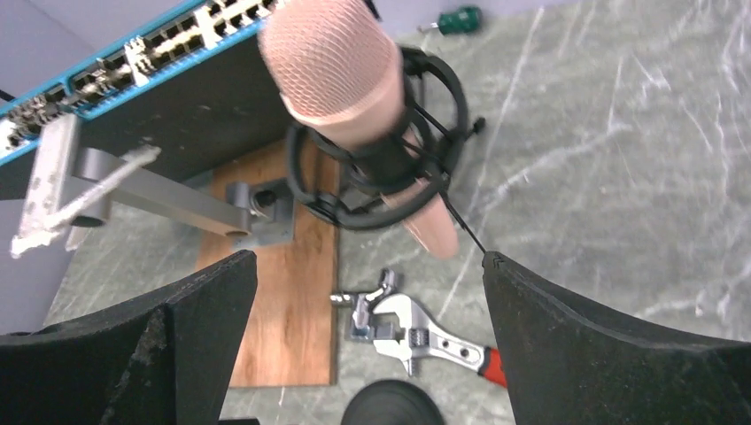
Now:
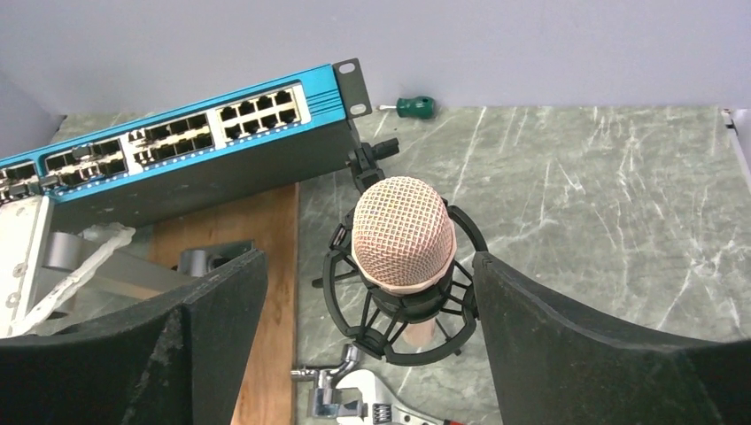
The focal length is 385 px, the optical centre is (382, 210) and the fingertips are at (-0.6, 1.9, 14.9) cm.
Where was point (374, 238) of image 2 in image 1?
[283, 50]
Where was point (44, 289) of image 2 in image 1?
[73, 193]
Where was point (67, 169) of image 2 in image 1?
[87, 87]
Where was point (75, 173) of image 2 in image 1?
[94, 90]
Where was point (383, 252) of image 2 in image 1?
[295, 67]
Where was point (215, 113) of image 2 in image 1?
[203, 13]
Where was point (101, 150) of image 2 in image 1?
[112, 66]
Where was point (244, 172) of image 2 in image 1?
[259, 89]
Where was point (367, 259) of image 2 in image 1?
[292, 88]
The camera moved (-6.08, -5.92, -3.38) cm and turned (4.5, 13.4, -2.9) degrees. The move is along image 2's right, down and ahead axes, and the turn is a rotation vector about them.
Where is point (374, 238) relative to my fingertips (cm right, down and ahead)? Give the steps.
Match in image 1: (283, 50)
Lens distortion: small
With the camera's turn undone = (283, 50) rotated by (-4.5, -13.4, 2.9) degrees = (192, 65)
Disparity in x = 192 - 374 = -182 px
Pixels from centre = 192 - 382 = -190 px
Depth = (focal length × move right - pixels from centre × move ahead) / disparity = (385 × (-6.08) - (-190) × (-3.38)) / (-182) = (-2340.8 - 642.2) / (-182) = -2983 / (-182) = 16.4 cm
Right of the camera = (x - centre x) × depth / focal length = (374 - 382) × 16.4 / 385 = -0.3 cm
Down from the camera = (y - centre y) × depth / focal length = (238 - 210) × 16.4 / 385 = 1.2 cm
Offset = (right, down, depth) - fingertips = (-0.3, 1.2, 16.4) - (-0.6, 1.9, 14.9) = (0.3, -0.7, 1.5) cm
Would closing now pinch that exact spot? maybe
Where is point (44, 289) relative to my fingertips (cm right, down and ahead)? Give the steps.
Match in image 1: (73, 193)
Lens distortion: small
With the camera's turn undone = (73, 193) rotated by (-4.5, -13.4, 2.9) degrees = (-111, 200)
Disparity in x = -111 - 44 = -155 px
Pixels from centre = -111 - 382 = -493 px
Depth = (focal length × move right - pixels from centre × move ahead) / disparity = (385 × (-6.08) - (-493) × (-3.38)) / (-155) = (-2340.8 - 1666.34) / (-155) = -4007.14 / (-155) = 25.9 cm
Right of the camera ≈ -23.0 cm
Down from the camera ≈ 5.3 cm
Offset = (right, down, depth) - fingertips = (-23.0, 5.3, 25.9) - (-0.6, 1.9, 14.9) = (-22.4, 3.4, 11.0) cm
Would closing now pinch that exact spot? no
